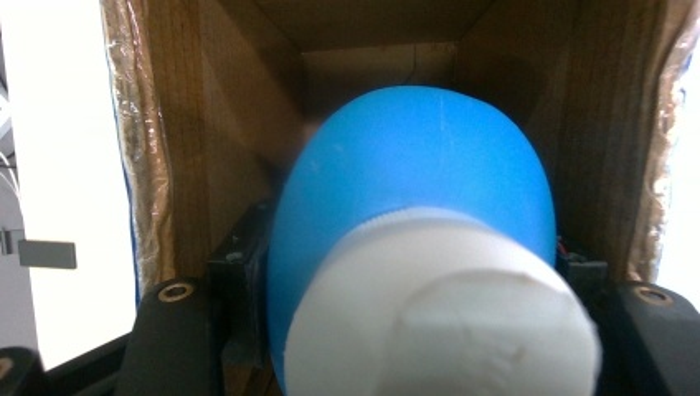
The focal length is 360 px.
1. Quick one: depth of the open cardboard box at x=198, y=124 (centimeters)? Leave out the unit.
8.8
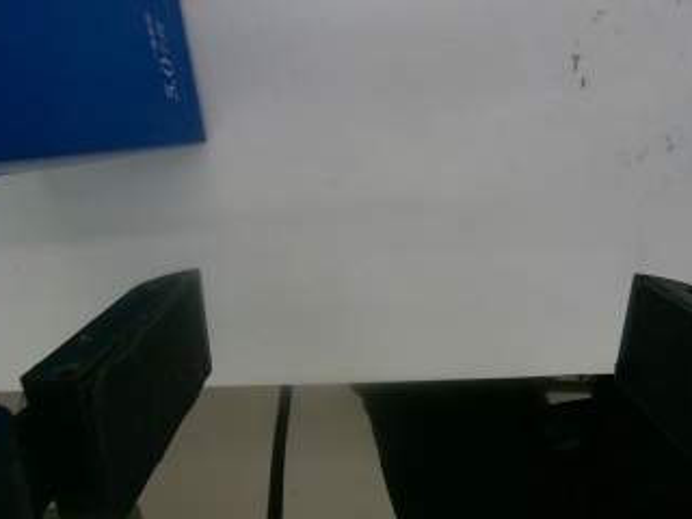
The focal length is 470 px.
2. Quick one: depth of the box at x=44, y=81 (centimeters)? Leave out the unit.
13.4
